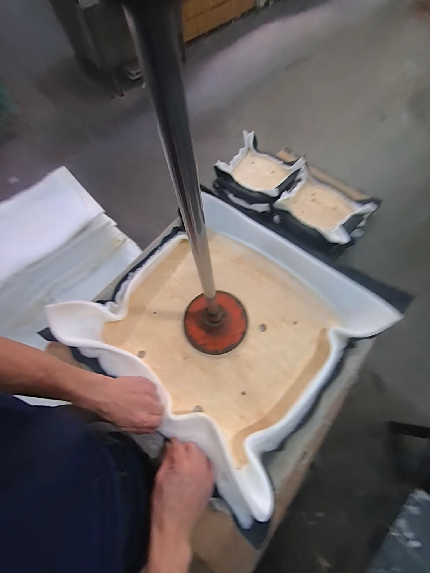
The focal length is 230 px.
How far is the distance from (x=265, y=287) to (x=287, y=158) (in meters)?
2.029

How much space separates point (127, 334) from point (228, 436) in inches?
12.09

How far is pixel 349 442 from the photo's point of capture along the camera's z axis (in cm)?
140.0

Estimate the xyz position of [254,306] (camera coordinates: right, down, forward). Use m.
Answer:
(0.092, 0.047, 0.546)

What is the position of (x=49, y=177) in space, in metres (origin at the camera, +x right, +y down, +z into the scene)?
(-1.038, -0.686, 1.471)

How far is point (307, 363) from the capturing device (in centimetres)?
50.1

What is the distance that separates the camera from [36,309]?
4.554 ft

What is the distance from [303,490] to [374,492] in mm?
386

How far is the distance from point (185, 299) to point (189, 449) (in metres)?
0.298

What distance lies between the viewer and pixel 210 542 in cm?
42.2

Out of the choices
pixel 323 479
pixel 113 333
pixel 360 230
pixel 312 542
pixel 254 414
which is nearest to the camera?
pixel 254 414

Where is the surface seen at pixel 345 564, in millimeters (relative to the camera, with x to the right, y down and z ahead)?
(605, 1295, 1092)

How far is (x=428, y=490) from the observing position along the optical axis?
659 mm

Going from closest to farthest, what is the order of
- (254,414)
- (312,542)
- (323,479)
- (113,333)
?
(254,414) < (113,333) < (312,542) < (323,479)

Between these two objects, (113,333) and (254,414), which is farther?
(113,333)

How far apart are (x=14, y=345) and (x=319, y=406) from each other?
521 mm

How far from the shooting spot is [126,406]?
395 mm

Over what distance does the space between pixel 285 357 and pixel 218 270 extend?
25.1 cm

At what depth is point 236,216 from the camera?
0.605 metres

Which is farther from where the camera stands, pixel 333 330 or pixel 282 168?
pixel 282 168

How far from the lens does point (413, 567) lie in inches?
23.84

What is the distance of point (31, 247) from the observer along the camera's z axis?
143.2 cm
